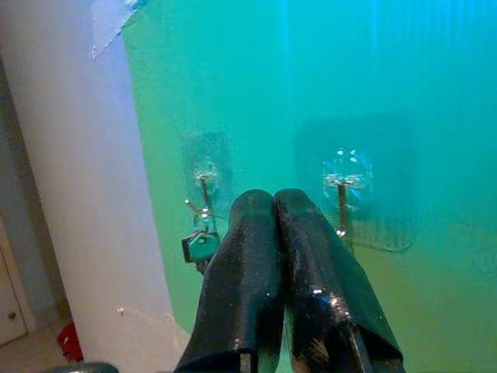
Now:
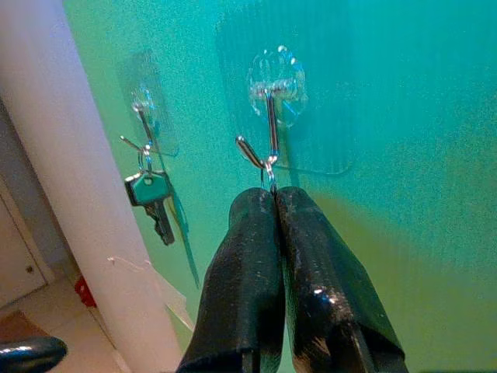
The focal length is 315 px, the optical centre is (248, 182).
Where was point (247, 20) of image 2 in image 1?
[326, 129]
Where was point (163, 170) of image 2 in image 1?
[215, 231]
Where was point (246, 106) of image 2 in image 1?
[317, 190]
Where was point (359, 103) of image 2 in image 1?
[420, 200]
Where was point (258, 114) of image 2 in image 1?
[327, 197]
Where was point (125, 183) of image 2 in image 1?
[182, 241]
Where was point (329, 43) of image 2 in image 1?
[397, 156]
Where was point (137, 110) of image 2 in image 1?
[199, 178]
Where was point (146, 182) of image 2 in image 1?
[200, 241]
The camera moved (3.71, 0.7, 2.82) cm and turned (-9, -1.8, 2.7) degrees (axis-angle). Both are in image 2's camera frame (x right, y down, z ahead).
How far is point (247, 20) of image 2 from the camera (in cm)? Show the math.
Same point in image 1: (326, 129)
Lens distortion: small
With the camera's turn undone = (326, 129) rotated by (9, 1.8, -2.7) degrees = (336, 71)
Parallax in x = 336 - 247 = 89 px
Pixels from centre = 336 - 248 = 88 px
Depth = (focal length * move right - pixels from centre * move ahead) / parallax = (315 * 3.71 - 88 * 2.82) / 89 = (1168.65 - 248.16) / 89 = 920.49 / 89 = 10.3 cm
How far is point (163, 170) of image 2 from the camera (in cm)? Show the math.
Same point in image 1: (215, 231)
Lens distortion: small
With the camera's turn undone = (215, 231) rotated by (9, 1.8, -2.7) degrees = (226, 182)
Parallax in x = 226 - 163 = 63 px
Pixels from centre = 226 - 248 = -22 px
Depth = (focal length * move right - pixels from centre * move ahead) / parallax = (315 * 3.71 - (-22) * 2.82) / 63 = (1168.65 - (-62.04)) / 63 = 1230.69 / 63 = 19.5 cm
